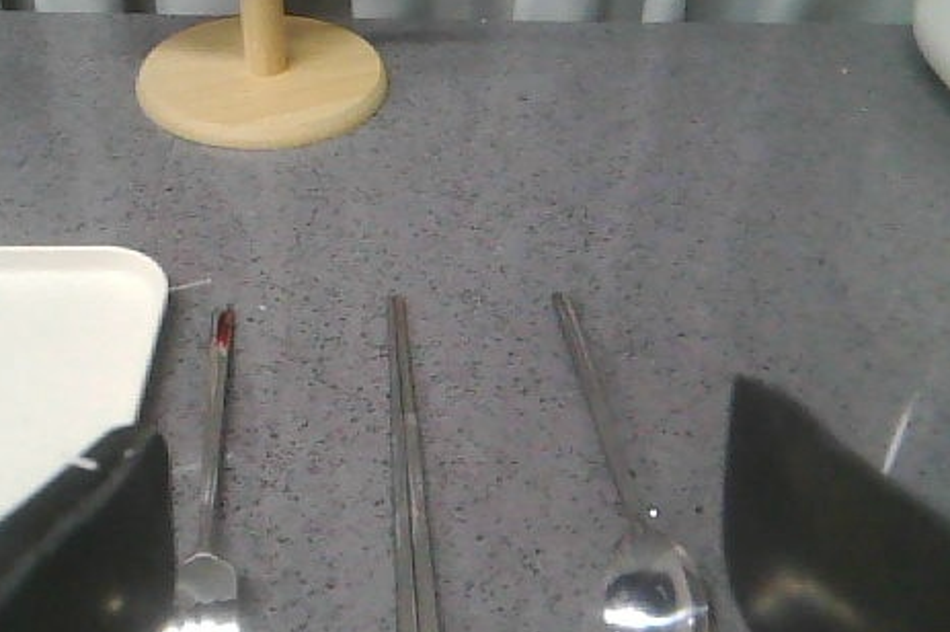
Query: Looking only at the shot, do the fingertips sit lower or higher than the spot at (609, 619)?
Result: The fingertips are higher in the shot.
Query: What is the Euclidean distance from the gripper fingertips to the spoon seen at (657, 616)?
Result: Estimated at 25.5 cm.
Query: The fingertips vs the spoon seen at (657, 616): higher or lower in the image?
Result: In the image, the fingertips appear higher than the spoon seen at (657, 616).
